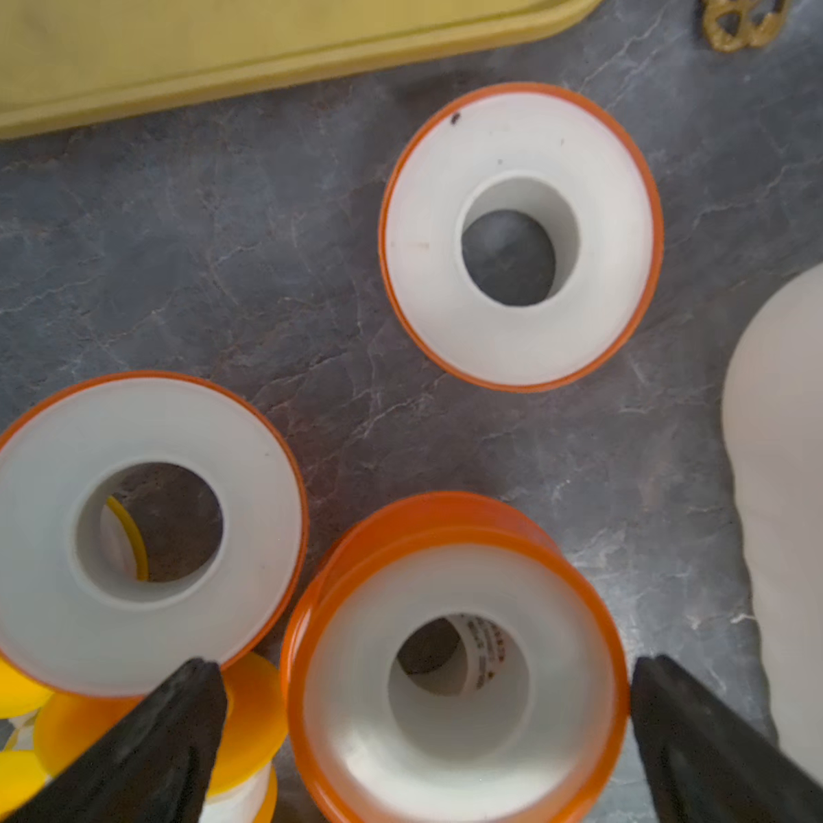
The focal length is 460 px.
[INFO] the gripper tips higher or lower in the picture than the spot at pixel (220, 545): lower
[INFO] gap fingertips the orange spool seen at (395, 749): 2 centimetres
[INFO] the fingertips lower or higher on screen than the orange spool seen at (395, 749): higher
